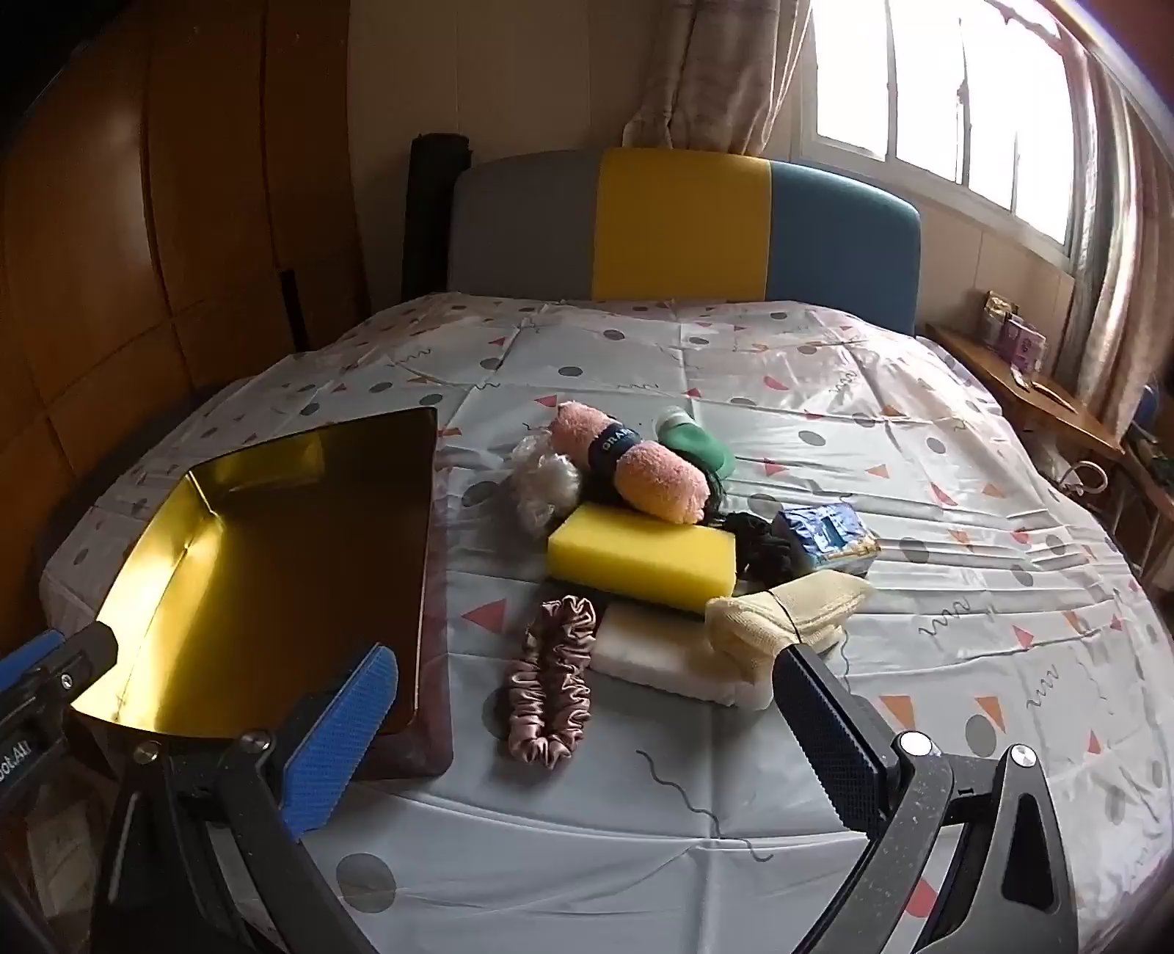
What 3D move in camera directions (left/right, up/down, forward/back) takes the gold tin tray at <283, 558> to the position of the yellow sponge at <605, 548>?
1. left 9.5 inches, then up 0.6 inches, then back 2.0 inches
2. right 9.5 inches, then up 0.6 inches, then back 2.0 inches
2

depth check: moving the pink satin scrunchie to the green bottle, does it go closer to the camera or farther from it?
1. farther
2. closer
1

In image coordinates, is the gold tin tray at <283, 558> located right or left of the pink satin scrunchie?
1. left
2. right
1

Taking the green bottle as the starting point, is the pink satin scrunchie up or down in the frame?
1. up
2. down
2

